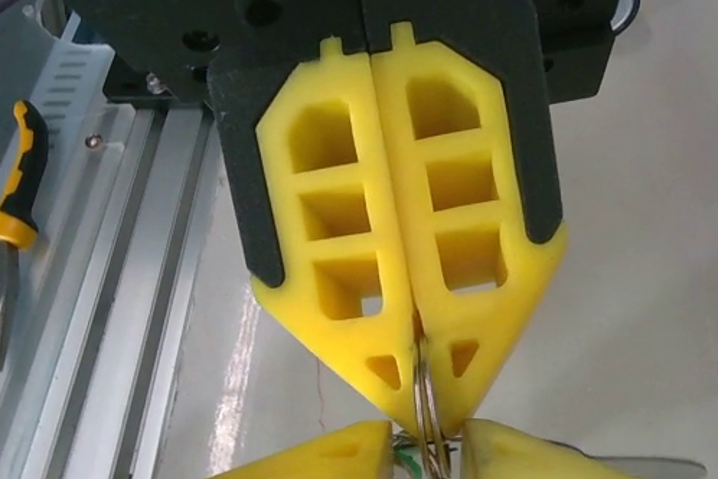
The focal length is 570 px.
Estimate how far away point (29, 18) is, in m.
0.38
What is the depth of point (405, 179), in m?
0.09
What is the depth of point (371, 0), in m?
0.09
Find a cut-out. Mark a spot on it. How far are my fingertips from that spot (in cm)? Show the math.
Where the fingertips would meet: pixel (427, 448), depth ≈ 9.4 cm
Cut-out: pixel (443, 108), depth ≈ 9.2 cm
Forward = object depth − fingertip depth = 9.2 − 9.4 = -0.2 cm
Right of the fingertips ≈ 0.2 cm
Down from the fingertips ≈ -5.6 cm
Straight-line distance = √(forward² + right² + down²) = √((-0.2)² + 0.2² + (-5.6)²) = 5.6 cm
